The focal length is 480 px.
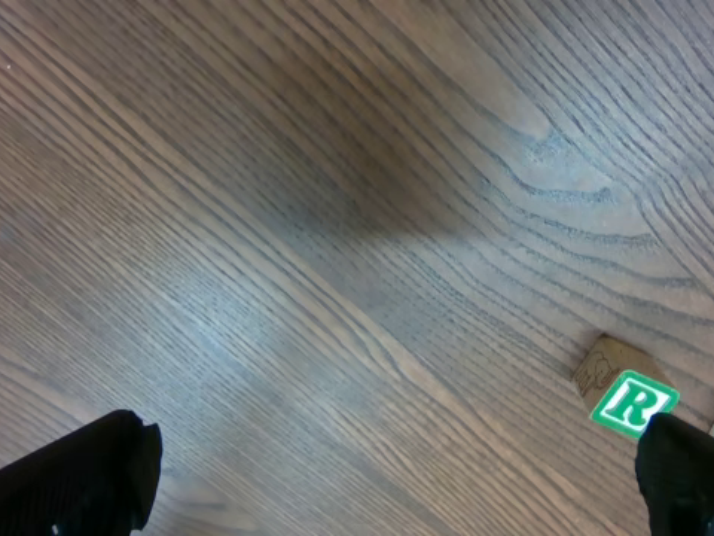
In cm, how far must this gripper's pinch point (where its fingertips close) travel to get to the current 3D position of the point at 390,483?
21.2

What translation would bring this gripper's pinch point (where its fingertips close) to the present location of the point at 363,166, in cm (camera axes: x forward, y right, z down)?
(12.4, -0.1, -8.0)

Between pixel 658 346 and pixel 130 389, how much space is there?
285 millimetres

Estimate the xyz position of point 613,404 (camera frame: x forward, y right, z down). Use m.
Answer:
(0.211, 0.116, 0.061)

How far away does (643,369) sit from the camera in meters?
0.21

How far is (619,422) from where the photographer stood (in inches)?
8.41

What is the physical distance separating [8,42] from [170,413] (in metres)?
0.20

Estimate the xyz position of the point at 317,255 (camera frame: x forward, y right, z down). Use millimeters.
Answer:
(238, -19, -6)

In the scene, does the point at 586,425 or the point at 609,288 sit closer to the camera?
the point at 609,288

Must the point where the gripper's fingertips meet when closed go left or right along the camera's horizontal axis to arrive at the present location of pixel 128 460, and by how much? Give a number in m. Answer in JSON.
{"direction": "left", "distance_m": 0.047}

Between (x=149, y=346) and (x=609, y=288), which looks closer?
(x=609, y=288)

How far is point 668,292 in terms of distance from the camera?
0.22 meters

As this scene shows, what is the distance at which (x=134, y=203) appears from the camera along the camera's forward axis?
240mm

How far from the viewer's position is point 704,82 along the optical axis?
18.8 cm

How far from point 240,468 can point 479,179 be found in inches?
8.60

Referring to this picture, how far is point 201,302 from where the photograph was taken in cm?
25.5

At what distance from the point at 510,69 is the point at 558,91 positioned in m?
0.02

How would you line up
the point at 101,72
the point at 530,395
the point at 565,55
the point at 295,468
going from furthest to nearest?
the point at 295,468 → the point at 530,395 → the point at 101,72 → the point at 565,55

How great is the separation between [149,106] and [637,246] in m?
0.23

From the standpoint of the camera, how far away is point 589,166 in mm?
206

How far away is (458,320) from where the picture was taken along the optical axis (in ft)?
0.79

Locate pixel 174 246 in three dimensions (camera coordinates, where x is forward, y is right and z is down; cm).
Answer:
(24.5, -9.0, -1.1)

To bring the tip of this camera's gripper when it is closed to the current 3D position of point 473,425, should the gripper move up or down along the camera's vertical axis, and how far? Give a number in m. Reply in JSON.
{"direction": "down", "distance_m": 0.052}

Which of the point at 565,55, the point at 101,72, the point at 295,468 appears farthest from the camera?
the point at 295,468

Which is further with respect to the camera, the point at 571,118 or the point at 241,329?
the point at 241,329

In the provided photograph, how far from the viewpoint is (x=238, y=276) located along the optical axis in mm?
247

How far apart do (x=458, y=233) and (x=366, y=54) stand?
88 mm
